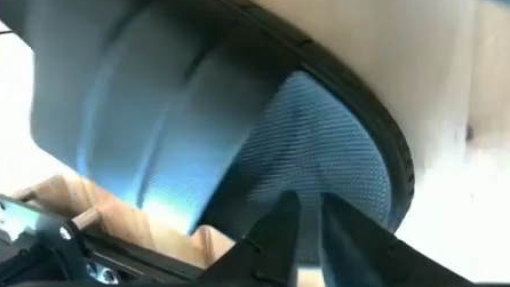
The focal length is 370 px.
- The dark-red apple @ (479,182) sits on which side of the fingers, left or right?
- No dark-red apple in view, so I can't say.
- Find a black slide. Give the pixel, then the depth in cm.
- (254,154), 14.2 cm
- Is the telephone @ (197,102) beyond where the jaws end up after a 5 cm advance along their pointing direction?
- I can't find the telephone in this picture.
